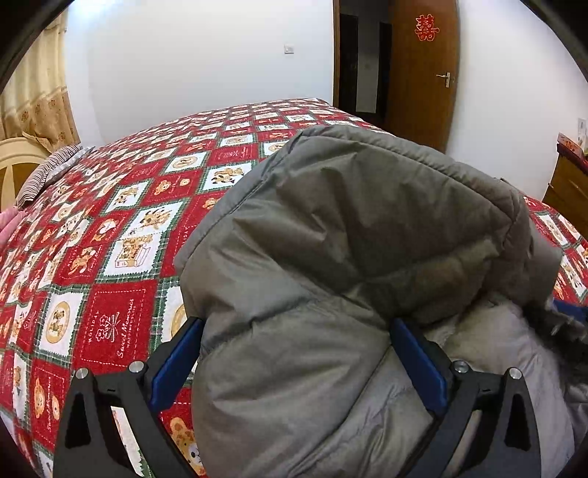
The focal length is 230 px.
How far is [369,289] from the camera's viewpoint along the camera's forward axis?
0.107 metres

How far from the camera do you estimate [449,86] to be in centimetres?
120.9

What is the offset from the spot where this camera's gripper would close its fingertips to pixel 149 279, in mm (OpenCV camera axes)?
(-134, -11, 48)

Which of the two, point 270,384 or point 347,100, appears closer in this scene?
point 270,384

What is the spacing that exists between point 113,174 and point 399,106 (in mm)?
2687

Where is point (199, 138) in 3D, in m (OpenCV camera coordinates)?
(-0.254, -0.305, 0.511)

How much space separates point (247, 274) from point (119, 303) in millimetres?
153

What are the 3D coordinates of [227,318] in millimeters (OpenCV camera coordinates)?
(-28, 27, 89)

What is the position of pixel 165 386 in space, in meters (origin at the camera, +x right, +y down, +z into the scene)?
(-0.047, 0.049, 0.063)

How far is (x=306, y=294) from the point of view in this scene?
10.1cm

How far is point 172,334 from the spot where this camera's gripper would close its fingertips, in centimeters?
9.3

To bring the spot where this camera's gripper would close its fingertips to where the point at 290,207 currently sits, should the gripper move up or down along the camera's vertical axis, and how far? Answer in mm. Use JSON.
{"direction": "up", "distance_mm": 57}

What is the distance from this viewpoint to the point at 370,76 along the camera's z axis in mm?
2832

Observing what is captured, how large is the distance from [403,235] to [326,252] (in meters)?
0.037

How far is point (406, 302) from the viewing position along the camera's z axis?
103 mm

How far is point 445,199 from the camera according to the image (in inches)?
3.32

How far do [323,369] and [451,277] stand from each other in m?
0.073

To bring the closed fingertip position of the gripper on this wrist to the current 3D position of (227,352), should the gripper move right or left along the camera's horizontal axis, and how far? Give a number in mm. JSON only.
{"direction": "left", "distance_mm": 27}

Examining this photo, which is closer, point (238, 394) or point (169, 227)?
point (238, 394)

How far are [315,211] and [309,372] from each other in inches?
2.78

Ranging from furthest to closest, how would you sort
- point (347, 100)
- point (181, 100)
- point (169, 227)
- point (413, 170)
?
point (347, 100), point (181, 100), point (169, 227), point (413, 170)

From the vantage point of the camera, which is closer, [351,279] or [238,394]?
[238,394]

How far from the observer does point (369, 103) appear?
3.187 m

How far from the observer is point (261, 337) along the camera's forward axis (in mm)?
85

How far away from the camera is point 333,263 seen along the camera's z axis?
4.12 inches

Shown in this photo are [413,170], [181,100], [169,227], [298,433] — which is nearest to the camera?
[298,433]

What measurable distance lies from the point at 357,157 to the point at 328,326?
0.079m
